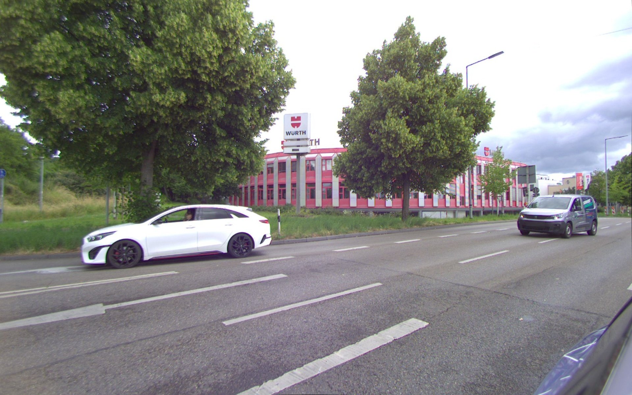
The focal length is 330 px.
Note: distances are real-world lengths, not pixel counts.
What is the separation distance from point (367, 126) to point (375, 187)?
3569 mm

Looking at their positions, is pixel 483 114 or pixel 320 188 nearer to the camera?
pixel 483 114

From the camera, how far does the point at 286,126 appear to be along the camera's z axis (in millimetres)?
27259

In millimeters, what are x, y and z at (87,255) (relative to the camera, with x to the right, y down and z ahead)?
(-4948, 1308, 7200)

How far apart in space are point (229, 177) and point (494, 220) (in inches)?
804

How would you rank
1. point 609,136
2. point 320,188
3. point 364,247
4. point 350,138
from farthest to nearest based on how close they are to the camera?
point 609,136 → point 320,188 → point 350,138 → point 364,247

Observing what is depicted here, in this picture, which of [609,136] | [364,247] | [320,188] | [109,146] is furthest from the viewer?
[609,136]

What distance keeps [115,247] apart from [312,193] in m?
35.6

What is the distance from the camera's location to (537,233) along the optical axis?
47.8 feet

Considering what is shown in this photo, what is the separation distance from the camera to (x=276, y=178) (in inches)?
1708

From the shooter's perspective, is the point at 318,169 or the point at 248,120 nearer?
the point at 248,120

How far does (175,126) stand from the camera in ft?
35.5

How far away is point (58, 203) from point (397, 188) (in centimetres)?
2577

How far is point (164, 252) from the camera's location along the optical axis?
770cm

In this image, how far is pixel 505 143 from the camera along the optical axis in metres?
28.7

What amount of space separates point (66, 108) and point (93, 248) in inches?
154

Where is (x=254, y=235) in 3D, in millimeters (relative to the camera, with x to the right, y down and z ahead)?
(-1528, 1066, 8685)

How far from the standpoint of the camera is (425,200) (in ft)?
131

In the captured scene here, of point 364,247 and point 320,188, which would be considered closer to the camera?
point 364,247

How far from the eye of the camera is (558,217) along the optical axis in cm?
1312

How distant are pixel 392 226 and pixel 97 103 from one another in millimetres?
13176

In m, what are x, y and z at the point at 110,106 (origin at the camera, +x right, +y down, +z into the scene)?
(-6.46, -2.70, 10.47)

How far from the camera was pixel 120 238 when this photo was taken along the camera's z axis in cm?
727
